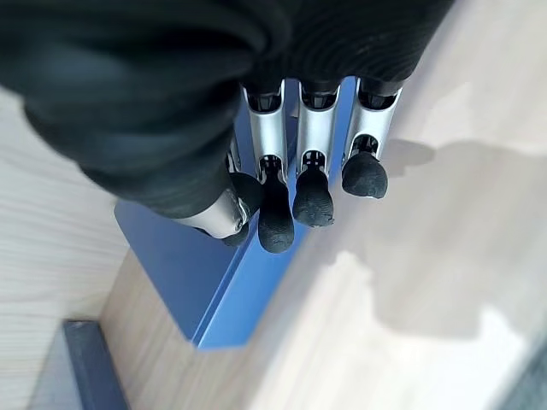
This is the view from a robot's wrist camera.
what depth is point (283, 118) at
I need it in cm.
11.9 cm
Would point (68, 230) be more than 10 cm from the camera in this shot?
Yes
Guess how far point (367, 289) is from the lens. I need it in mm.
165 mm
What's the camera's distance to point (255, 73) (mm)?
77 mm
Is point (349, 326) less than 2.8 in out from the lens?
No
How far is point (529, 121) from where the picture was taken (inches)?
5.2 in
